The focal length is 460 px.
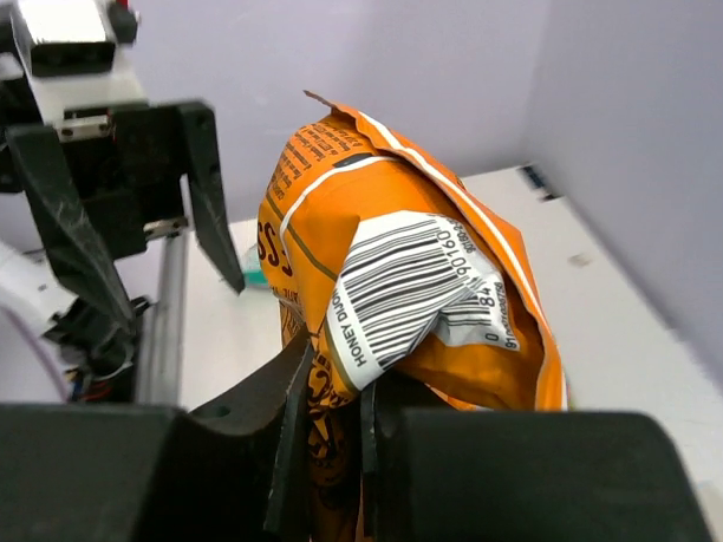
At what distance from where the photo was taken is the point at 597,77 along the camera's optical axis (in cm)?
70.3

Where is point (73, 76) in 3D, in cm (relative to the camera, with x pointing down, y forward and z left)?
(-11.2, 26.4, 16.5)

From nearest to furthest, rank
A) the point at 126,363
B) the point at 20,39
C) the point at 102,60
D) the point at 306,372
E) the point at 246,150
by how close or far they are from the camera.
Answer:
1. the point at 306,372
2. the point at 20,39
3. the point at 102,60
4. the point at 126,363
5. the point at 246,150

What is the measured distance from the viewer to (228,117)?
0.784 meters

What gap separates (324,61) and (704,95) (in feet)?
1.730

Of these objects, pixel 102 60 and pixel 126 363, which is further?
pixel 126 363

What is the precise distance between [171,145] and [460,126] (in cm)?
69.7

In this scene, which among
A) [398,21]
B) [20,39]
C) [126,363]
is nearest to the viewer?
[20,39]

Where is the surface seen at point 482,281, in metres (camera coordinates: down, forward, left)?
(0.002, 0.101, -0.026)

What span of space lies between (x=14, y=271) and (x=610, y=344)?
2.539 ft

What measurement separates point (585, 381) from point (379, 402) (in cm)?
62.4

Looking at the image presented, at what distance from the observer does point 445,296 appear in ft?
0.322

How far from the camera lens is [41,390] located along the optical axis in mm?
676

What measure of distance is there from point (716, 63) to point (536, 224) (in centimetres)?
35.6

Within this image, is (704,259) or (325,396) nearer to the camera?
(325,396)

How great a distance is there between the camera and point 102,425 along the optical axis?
0.033 metres

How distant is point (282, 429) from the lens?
0.223 ft

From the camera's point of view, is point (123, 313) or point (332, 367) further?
point (123, 313)

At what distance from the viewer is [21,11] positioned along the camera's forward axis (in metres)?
0.231

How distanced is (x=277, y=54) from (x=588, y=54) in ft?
1.591

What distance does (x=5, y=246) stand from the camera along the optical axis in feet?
1.775

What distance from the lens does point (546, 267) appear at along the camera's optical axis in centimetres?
75.7

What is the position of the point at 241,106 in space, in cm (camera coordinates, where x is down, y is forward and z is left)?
(-27.5, 77.6, 20.1)
